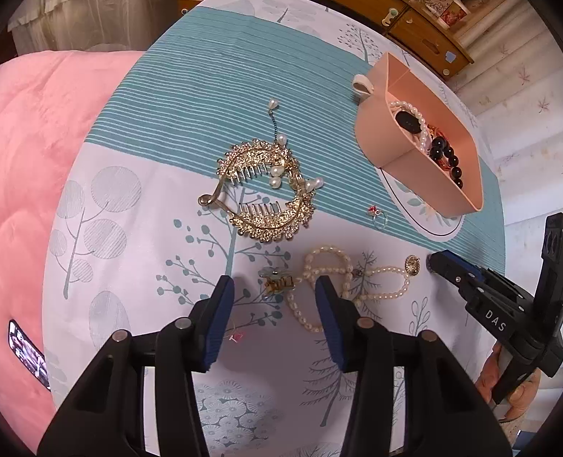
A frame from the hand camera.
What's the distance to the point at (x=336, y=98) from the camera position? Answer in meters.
approximately 0.187 meters
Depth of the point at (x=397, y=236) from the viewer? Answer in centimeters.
approximately 18.2 centimeters
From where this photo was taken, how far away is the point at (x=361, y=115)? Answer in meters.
approximately 0.181 meters
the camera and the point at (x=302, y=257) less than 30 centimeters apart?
yes
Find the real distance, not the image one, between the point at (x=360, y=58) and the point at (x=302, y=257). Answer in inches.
approximately 10.8 inches
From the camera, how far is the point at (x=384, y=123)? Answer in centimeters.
approximately 14.7 centimeters
